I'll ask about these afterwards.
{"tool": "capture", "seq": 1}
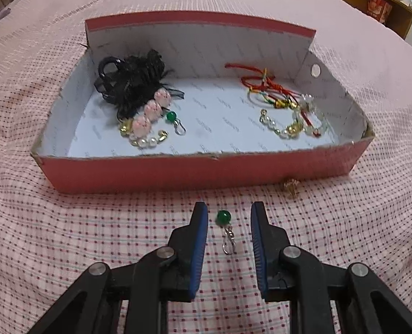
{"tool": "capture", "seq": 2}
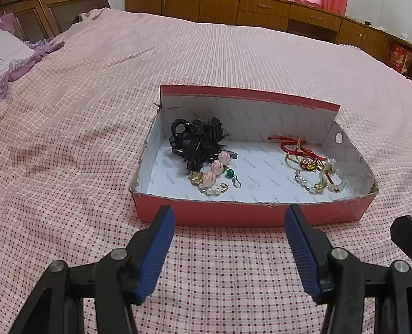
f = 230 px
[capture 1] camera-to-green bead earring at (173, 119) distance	20.9 cm
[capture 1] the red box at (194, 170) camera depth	14.1 cm
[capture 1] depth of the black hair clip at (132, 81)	19.7 cm
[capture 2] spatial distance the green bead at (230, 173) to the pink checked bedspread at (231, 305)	16.2 cm
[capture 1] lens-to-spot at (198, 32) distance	21.6 cm
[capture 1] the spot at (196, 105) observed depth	22.8 cm
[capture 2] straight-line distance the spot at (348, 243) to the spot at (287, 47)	88.5 cm
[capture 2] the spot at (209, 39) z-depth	81.4 cm
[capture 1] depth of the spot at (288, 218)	15.7 cm
